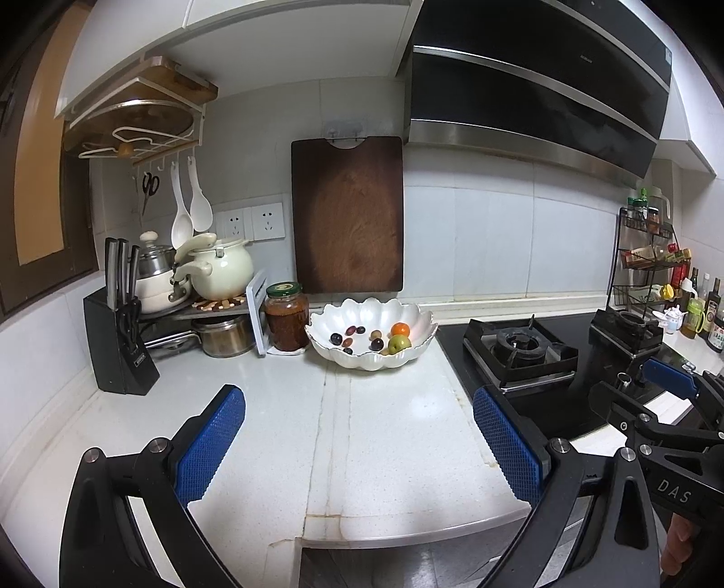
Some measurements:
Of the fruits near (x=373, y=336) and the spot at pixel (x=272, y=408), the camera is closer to the spot at pixel (x=272, y=408).
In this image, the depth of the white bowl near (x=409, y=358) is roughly 21 inches.
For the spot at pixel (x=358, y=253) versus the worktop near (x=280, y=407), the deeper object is the spot at pixel (x=358, y=253).
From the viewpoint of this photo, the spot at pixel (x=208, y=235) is 20 inches away.
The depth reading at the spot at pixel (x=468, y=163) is 24 inches.
